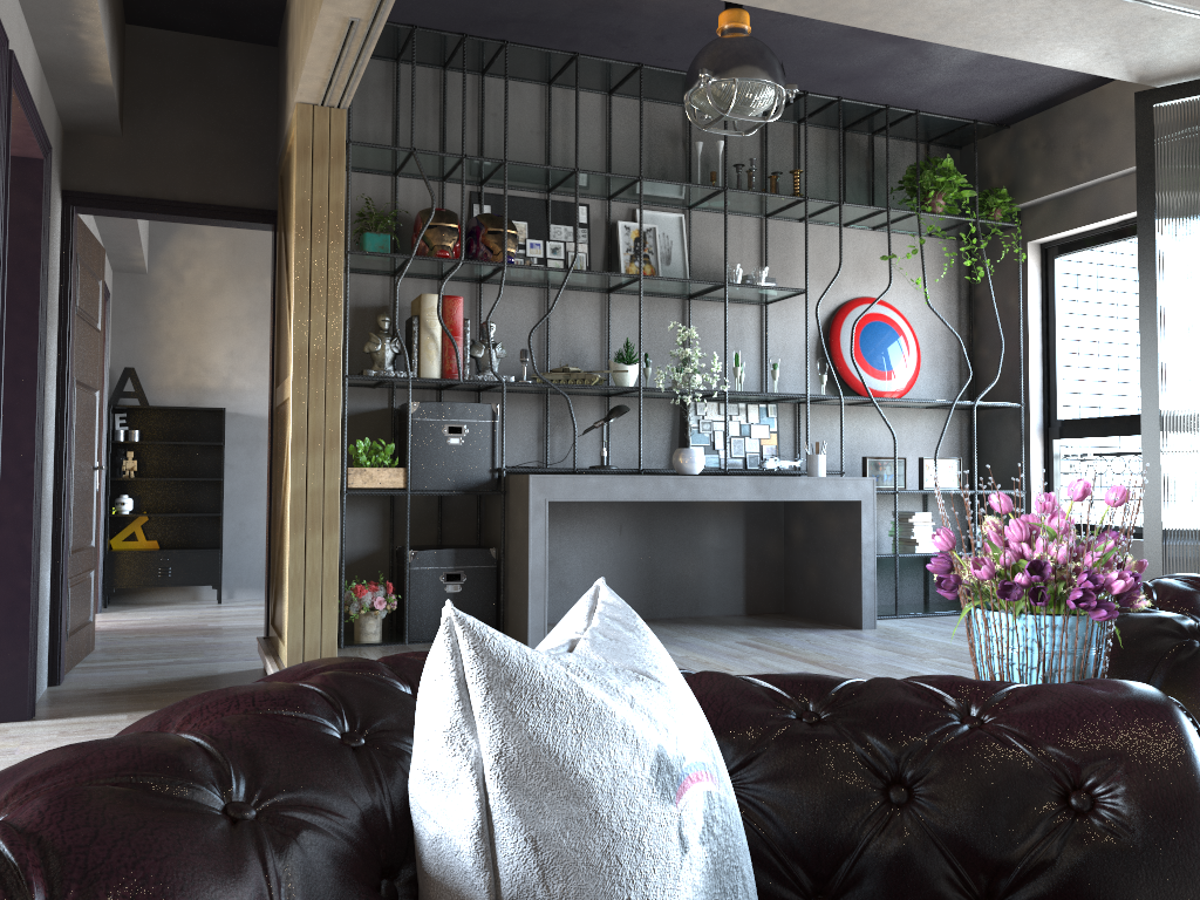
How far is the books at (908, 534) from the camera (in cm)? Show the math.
Edges: (887, 532), (935, 532)
Real size ~ 31.1 cm
Size in pixels = 935 - 887 = 48 px
Focal length ~ 1040 px
Distance = focal length * real size / size in pixels = 1040 * 31.1 / 48 = 673.8 cm
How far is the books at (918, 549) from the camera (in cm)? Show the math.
Edges: (897, 550), (937, 550)
Real size ~ 26.2 cm
Size in pixels = 937 - 897 = 40 px
Distance = focal length * real size / size in pixels = 1040 * 26.2 / 40 = 681.2 cm
